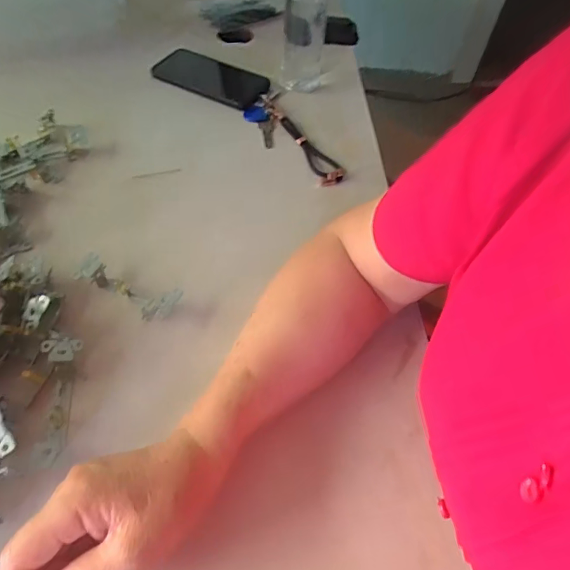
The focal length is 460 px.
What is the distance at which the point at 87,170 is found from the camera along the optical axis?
1.809 feet

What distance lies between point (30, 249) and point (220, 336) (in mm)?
230

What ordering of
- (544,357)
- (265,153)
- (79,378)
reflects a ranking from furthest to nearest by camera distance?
(265,153) → (79,378) → (544,357)

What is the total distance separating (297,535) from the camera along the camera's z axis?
332 mm

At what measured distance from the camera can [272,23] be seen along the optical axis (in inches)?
30.71

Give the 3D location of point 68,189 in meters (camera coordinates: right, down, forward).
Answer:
(-0.247, -0.109, 0.524)

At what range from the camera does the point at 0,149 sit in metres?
0.52

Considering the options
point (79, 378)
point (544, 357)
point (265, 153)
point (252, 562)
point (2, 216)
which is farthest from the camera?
point (265, 153)

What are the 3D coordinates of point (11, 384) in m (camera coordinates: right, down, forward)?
(-0.224, 0.082, 0.376)

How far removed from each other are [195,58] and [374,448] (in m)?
0.61

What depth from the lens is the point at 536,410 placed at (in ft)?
0.80

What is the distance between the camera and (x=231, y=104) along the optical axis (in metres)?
0.64

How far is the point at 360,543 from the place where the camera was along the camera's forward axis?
1.100 feet

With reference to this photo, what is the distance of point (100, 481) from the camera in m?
0.28

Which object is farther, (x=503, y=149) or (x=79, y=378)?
(x=79, y=378)

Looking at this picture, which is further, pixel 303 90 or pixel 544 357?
pixel 303 90

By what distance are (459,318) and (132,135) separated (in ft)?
2.21

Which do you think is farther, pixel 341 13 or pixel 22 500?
pixel 341 13

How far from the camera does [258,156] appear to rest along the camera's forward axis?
1.918ft

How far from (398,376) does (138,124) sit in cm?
59.3

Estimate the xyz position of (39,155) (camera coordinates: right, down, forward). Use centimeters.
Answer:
(-29.1, -15.3, 54.4)

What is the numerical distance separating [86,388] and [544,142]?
37.9 centimetres

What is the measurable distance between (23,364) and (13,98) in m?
0.52
